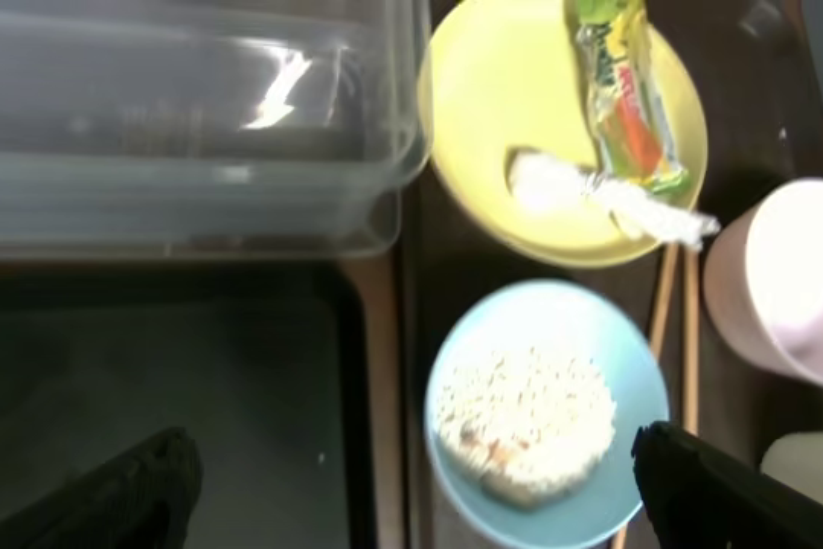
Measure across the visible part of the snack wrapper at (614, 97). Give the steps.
Actual span ~ 4.4 cm
Edges: (585, 105), (656, 87)
Apparent span = sqrt((656 - 585)**2 + (105 - 87)**2) = 73 px
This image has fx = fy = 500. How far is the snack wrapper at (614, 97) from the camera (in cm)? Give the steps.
Distance = focal length * actual span / apparent span = 500 * 4.4 / 73 = 30.1 cm
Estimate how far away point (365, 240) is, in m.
0.269
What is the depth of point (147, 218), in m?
0.232
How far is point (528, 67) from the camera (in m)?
0.313
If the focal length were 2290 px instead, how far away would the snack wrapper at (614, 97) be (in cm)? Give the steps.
Distance = focal length * actual span / apparent span = 2290 * 4.4 / 73 = 138.0 cm
